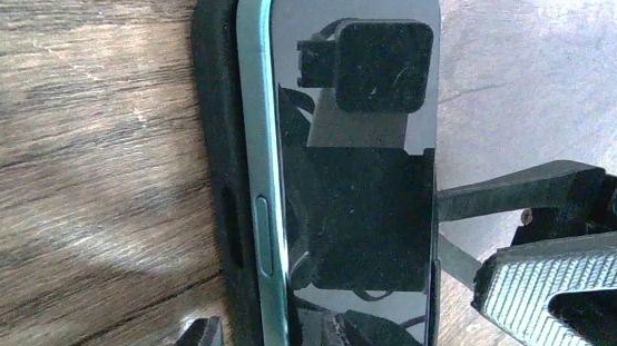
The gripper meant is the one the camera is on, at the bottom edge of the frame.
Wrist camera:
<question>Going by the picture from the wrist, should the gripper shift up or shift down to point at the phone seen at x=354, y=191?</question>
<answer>Shift up, then it points at the phone seen at x=354, y=191.</answer>
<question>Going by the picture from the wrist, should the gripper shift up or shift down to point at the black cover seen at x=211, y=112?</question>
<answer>Shift up, then it points at the black cover seen at x=211, y=112.</answer>
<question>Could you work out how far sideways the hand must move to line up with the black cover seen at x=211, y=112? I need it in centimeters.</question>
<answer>Estimate: 1.3 cm left.</answer>
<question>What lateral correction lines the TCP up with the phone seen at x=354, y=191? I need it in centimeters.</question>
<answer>Roughly 2.0 cm right.</answer>
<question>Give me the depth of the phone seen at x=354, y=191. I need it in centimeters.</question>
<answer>Somewhere near 10.6 cm.</answer>
